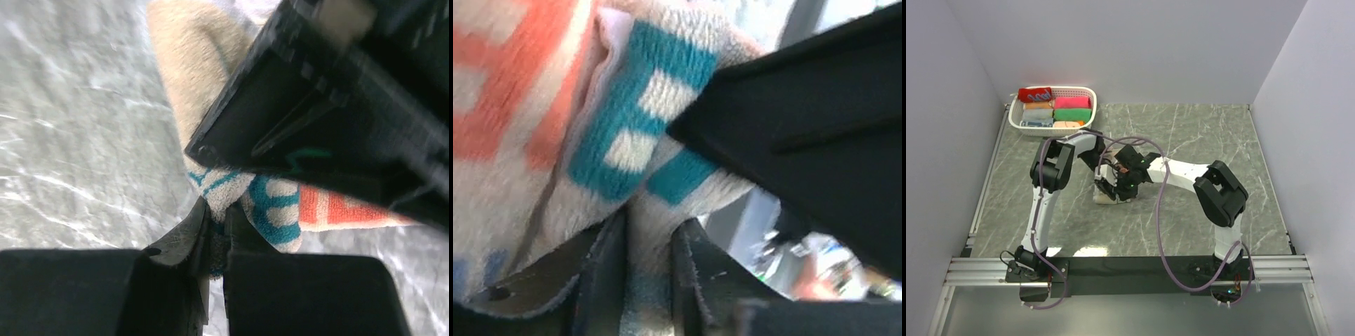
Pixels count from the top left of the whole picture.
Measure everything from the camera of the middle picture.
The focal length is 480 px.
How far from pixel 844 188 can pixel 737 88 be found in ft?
0.119

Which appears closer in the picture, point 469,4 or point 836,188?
point 469,4

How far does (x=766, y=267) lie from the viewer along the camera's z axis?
3.044ft

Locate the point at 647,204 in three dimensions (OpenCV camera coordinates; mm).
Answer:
(-7, 9, 120)

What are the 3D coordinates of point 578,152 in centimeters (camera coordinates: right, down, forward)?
(-2.3, -0.4, 11.1)

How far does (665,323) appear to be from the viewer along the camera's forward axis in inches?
4.83

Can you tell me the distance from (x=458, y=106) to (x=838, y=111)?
0.276 ft

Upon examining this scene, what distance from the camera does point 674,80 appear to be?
0.106 m

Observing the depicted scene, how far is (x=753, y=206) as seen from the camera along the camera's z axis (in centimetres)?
51.5

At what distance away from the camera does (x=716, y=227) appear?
1.253 ft

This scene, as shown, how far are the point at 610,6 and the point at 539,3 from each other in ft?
0.054

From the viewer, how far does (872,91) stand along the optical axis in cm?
11.1

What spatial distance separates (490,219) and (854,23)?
0.096 meters

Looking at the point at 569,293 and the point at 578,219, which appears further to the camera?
the point at 578,219

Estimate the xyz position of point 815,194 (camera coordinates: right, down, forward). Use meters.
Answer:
(0.033, 0.006, 0.114)

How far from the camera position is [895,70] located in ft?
0.362

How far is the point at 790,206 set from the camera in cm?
11.6

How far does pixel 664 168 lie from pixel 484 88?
0.046 metres

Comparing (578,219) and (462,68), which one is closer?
(462,68)

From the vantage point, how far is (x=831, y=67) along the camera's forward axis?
0.379 feet

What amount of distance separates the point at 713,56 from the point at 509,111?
0.047 meters
